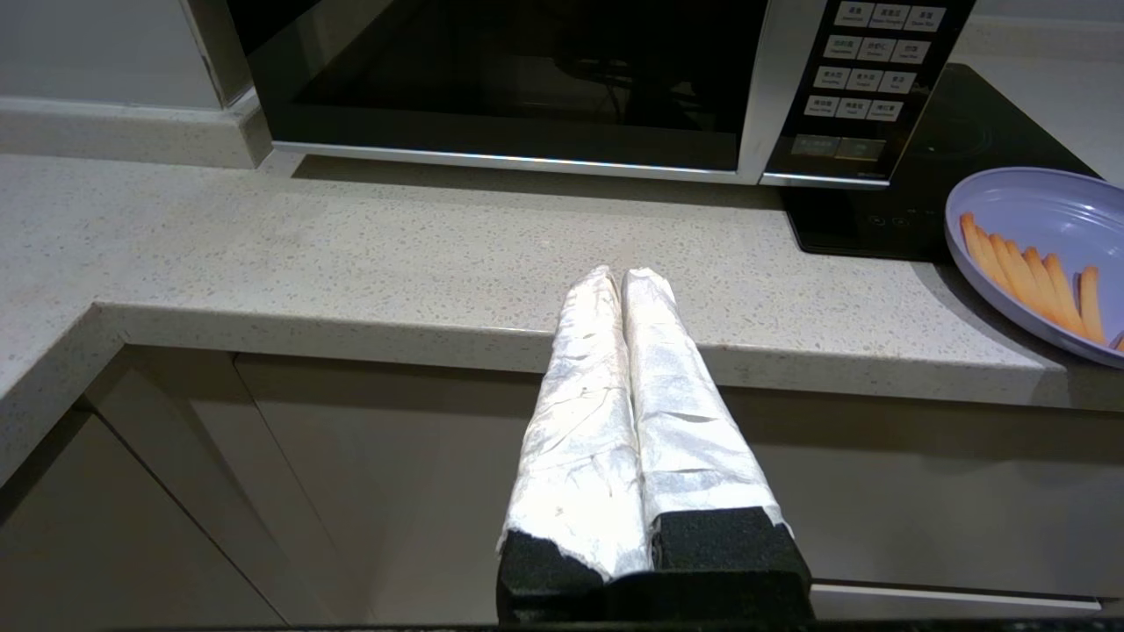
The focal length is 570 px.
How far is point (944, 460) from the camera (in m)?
0.448
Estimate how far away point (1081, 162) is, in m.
0.544
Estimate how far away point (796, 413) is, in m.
0.429
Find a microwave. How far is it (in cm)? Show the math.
Position in the image: (708, 90)
Edges: (257, 94), (931, 94)
Size in pixels = 931 - 257 = 674 px
Actual size ≈ 48.5 cm
Distance = focal length · actual size / size in pixels = 570 · 48.5 / 674 = 41.0 cm
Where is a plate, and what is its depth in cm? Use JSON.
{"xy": [1051, 209], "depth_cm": 45.4}
